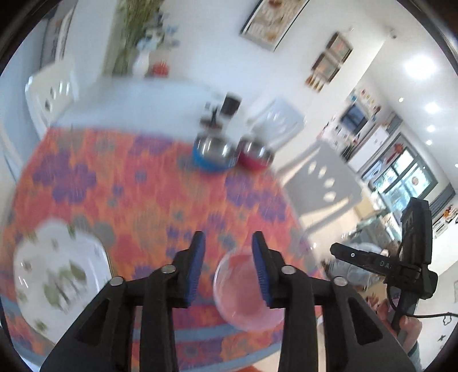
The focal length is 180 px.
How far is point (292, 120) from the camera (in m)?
0.861
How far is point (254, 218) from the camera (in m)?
0.418
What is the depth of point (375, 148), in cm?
371.7
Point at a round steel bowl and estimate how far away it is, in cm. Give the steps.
Location: (209, 147)
Endpoints: (193, 149), (238, 157)
Span in pixels = √((238 − 193)² + (157 − 149)²) = 46 px
Actual span ≈ 11.7 cm
Depth = focal length × actual span ÷ span in pixels = 180 × 11.7 ÷ 46 = 45.8 cm
